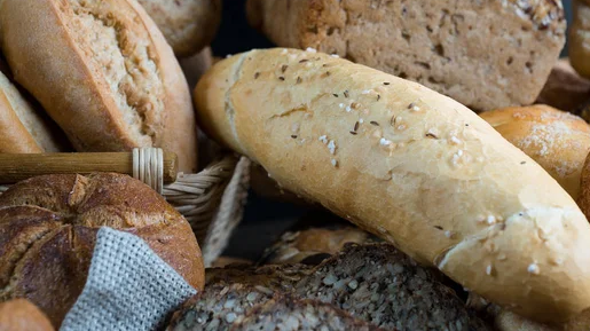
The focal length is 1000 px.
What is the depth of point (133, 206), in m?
0.405
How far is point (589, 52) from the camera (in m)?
0.604
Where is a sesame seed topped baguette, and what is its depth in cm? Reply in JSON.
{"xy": [408, 175], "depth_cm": 40.7}
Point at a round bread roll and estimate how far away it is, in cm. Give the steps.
Position in the image: (548, 139)
Endpoints: (494, 110), (583, 162)
Size in the image = sqrt((583 - 494)^2 + (162 - 110)^2) = 103 px
Actual size ≈ 5.1 cm
Distance = focal length * actual size / size in the image = 1000 * 5.1 / 103 = 49.5 cm
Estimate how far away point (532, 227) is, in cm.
38.4
